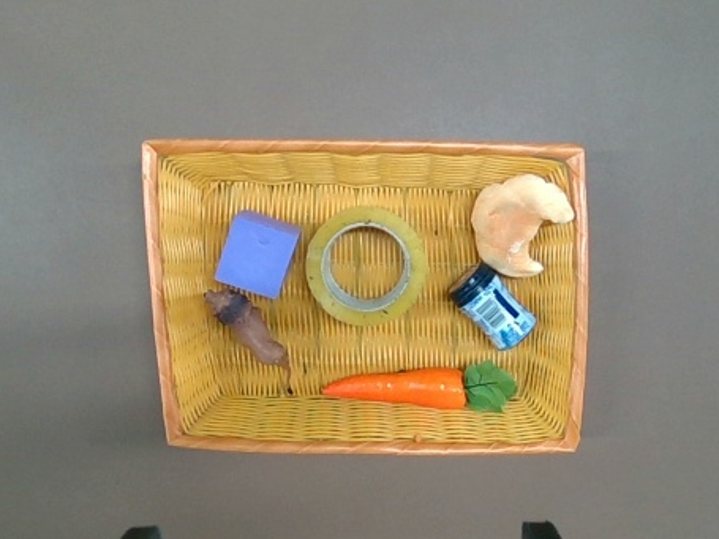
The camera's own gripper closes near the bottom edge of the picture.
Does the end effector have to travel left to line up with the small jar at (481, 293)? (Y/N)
N
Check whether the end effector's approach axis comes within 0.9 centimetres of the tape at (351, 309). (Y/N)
N
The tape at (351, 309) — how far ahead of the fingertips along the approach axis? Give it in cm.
About 42.4 centimetres along the axis.
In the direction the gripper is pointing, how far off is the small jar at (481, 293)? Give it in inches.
It's 16.5 inches.
